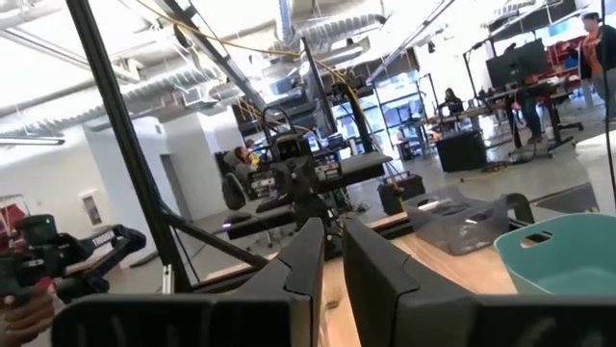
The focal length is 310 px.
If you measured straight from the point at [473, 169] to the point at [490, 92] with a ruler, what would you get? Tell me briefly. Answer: Around 100 centimetres.
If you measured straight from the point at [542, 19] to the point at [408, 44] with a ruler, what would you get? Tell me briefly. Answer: Around 179 centimetres.
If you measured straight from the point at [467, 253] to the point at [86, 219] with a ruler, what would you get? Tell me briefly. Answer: Around 486 centimetres.
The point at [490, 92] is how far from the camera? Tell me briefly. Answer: Around 382 centimetres.
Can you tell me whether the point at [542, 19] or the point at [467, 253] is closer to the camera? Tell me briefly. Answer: Closer: the point at [467, 253]
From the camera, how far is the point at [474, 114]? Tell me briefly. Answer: 439 centimetres.
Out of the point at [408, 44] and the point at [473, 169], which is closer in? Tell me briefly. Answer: The point at [473, 169] is nearer.
